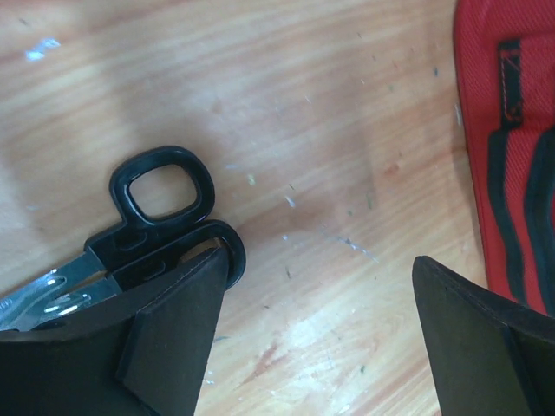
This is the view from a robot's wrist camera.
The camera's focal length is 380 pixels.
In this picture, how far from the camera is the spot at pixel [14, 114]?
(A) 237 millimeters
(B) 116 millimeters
B
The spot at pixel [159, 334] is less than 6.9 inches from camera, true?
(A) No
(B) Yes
B
